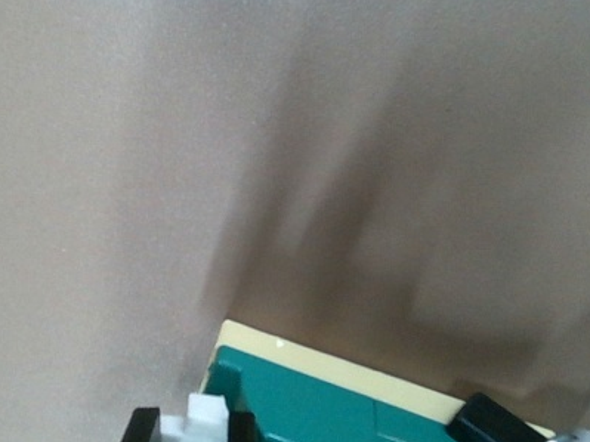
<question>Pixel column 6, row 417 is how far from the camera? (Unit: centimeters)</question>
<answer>20.8 cm.</answer>
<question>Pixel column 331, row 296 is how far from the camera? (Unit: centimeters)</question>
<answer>18.6 cm.</answer>
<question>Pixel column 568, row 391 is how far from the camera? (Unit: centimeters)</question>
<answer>19.4 cm.</answer>
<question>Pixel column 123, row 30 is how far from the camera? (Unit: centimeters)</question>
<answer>16.0 cm.</answer>
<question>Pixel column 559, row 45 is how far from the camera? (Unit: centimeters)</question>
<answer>15.9 cm.</answer>
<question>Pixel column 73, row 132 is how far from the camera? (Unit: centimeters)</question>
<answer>17.1 cm.</answer>
